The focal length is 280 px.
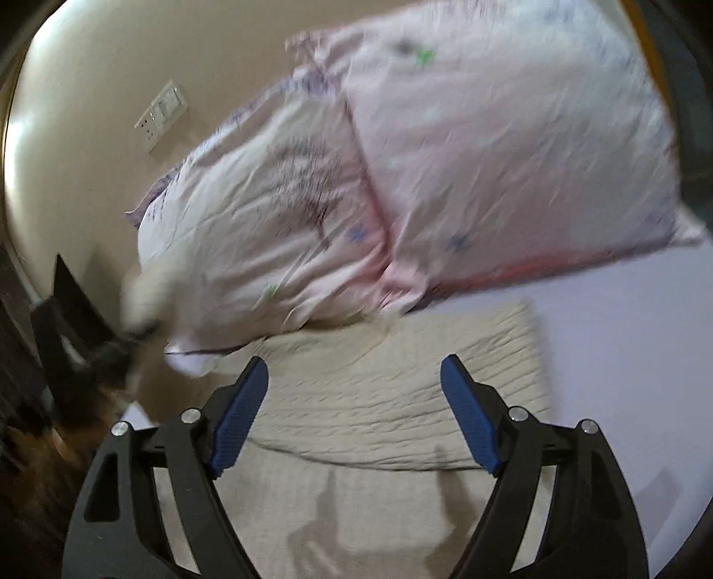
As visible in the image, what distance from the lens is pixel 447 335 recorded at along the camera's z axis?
269 millimetres

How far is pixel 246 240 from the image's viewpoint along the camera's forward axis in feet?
1.09

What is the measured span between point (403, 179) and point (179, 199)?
34.0 centimetres

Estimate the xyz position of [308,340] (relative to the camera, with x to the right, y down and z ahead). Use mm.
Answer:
(-65, 61, 361)

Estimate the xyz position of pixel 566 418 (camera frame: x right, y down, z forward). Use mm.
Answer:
(164, 97, 151)

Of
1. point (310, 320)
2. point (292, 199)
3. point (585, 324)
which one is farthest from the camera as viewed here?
point (310, 320)

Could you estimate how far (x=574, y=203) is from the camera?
20.0 cm

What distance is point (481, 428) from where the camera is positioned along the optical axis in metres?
0.07

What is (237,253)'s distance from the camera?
34.1 cm

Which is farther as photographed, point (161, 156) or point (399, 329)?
point (161, 156)

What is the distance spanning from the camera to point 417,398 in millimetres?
231

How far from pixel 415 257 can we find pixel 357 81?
0.23 metres

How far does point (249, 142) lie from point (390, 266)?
0.826 ft

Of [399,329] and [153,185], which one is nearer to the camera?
[399,329]

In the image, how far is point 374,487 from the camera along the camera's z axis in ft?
0.59

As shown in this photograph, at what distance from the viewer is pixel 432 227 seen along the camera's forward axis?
274 millimetres

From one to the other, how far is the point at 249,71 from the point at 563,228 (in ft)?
1.73

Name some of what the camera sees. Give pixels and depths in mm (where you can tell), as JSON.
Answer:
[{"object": "cream cable-knit sweater", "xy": [401, 392]}, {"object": "lilac bed sheet", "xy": [624, 356]}, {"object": "wall socket", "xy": [162, 113], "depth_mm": 372}, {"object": "lifted sleeve", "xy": [146, 289]}]
